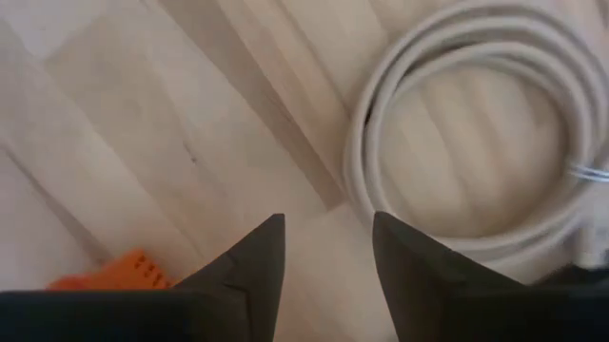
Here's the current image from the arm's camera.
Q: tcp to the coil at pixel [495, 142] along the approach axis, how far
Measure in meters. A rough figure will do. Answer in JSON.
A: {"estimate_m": 0.08}
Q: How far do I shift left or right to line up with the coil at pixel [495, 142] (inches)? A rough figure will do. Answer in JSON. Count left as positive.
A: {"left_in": -4}
